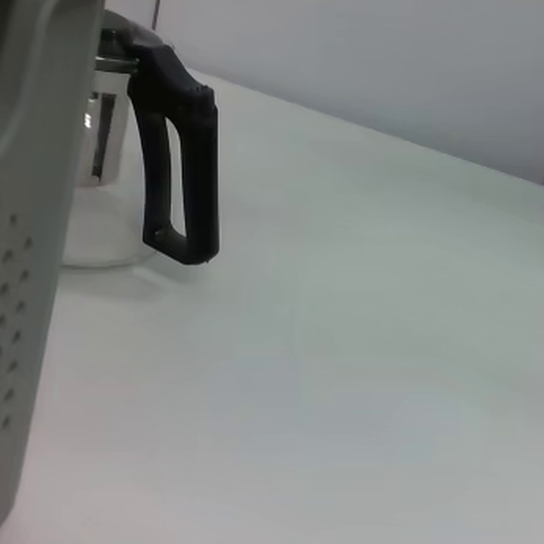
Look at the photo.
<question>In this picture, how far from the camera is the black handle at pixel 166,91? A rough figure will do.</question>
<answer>roughly 46 cm</answer>
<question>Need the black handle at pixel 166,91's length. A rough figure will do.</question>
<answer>roughly 11 cm</answer>
